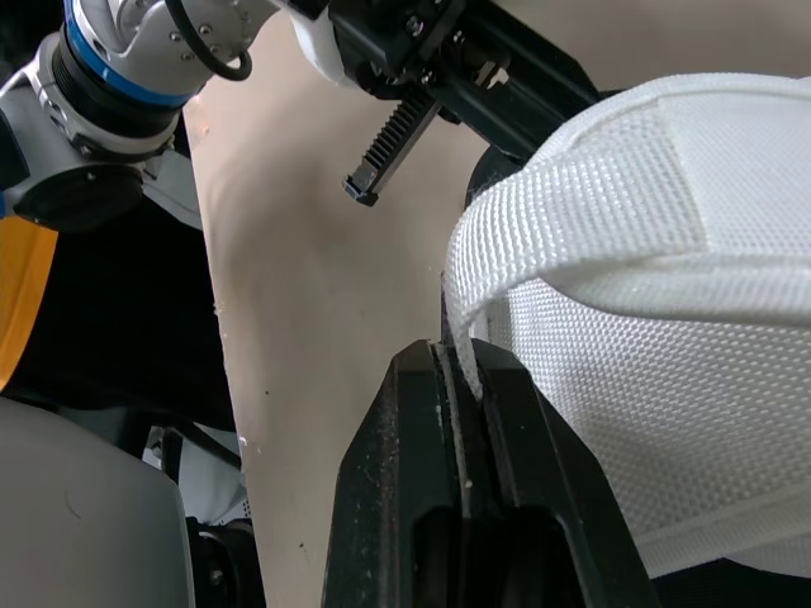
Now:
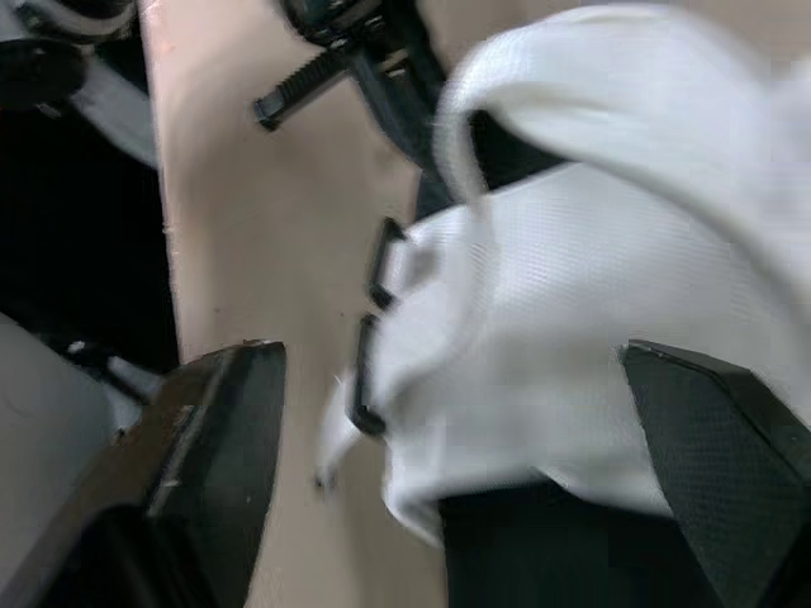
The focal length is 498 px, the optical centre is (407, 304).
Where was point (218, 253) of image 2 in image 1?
[264, 332]
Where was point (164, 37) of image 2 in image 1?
[199, 121]
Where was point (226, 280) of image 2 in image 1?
[274, 359]
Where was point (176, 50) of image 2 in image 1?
[211, 131]
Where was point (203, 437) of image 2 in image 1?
on the gripper
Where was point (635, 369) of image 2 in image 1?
on the gripper
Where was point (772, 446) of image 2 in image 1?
on the gripper
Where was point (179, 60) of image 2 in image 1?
[214, 141]
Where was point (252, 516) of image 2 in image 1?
on the gripper
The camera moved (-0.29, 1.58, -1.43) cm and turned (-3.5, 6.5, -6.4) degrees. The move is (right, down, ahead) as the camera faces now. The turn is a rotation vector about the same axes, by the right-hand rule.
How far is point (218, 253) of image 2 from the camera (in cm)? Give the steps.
Match in image 1: (264, 332)
Lens distortion: small
With the camera's turn undone = (264, 332) rotated by (3.5, -6.5, 6.4) degrees = (200, 282)
Shift in y = 282 − 253 = 29 px
Pixels from centre = 282 − 304 = -22 px
Depth = (focal length × move down − pixels from centre × move ahead) / shift = (498 × 1.58 − (-22) × (-1.43)) / 29 = (786.84 − 31.46) / 29 = 755.38 / 29 = 26.0 cm
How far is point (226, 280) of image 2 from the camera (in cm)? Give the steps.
Match in image 1: (274, 359)
Lens distortion: small
With the camera's turn undone = (274, 359) rotated by (3.5, -6.5, 6.4) degrees = (208, 311)
Shift in y = 311 − 280 = 31 px
Pixels from centre = 311 − 304 = 7 px
Depth = (focal length × move down − pixels from centre × move ahead) / shift = (498 × 1.58 − 7 × (-1.43)) / 31 = (786.84 − (-10.01)) / 31 = 796.85 / 31 = 25.7 cm
